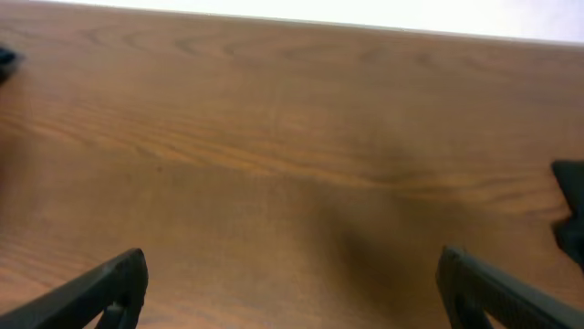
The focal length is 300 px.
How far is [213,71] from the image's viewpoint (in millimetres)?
480

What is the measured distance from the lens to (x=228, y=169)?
1.238ft

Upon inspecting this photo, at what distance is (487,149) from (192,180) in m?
0.380

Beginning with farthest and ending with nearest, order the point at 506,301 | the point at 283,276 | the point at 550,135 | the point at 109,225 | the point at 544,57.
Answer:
the point at 544,57, the point at 550,135, the point at 109,225, the point at 283,276, the point at 506,301

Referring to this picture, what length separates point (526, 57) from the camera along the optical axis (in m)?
0.476

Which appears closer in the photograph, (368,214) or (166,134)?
(368,214)

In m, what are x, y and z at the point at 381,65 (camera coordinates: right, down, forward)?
(0.149, -0.157, 0.475)

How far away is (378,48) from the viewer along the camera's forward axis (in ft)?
1.634

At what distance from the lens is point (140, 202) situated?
356mm

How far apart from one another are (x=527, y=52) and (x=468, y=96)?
16.1 centimetres

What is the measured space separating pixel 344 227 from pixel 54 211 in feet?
1.133

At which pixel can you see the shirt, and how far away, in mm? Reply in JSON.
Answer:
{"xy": [571, 217], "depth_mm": 325}

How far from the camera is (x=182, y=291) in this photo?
0.981ft

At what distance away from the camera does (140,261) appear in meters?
0.094

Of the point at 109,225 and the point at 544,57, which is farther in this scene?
the point at 544,57

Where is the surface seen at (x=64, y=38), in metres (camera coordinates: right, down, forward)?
(-0.419, -0.232, 0.546)

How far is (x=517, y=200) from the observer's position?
340 mm

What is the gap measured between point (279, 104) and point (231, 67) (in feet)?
0.387
